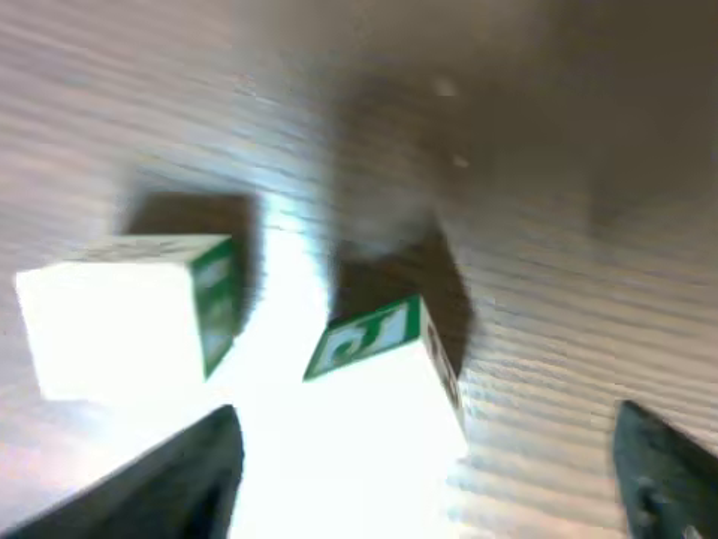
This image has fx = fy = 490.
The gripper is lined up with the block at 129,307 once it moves 6.3 centimeters to the left and 1.9 centimeters up.
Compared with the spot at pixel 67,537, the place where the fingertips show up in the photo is higher.
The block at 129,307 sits 10.5 centimeters from the camera.
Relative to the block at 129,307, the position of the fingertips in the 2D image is lower.
